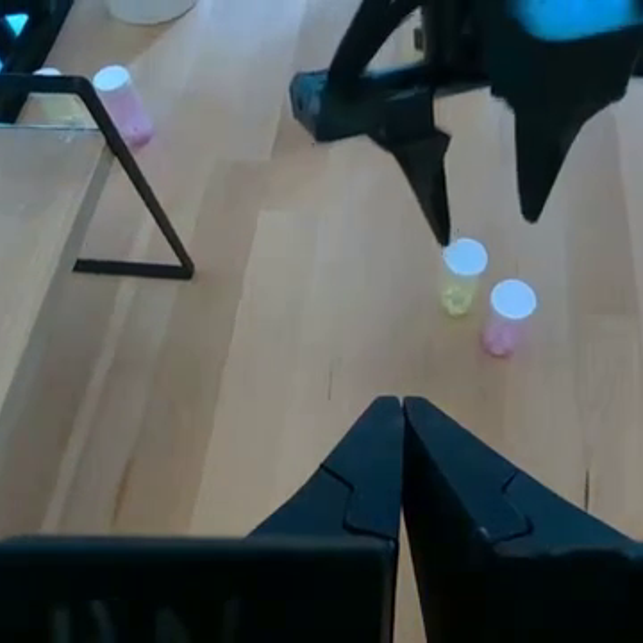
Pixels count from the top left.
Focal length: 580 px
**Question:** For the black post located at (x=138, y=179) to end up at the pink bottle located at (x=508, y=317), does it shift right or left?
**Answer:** right

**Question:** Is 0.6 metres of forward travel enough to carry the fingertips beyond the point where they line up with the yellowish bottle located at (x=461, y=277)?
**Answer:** yes

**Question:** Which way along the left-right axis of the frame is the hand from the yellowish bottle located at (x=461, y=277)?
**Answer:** left

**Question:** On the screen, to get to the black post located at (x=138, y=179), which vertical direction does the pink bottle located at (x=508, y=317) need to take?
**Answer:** up

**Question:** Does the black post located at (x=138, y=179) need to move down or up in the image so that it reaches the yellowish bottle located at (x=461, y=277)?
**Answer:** down

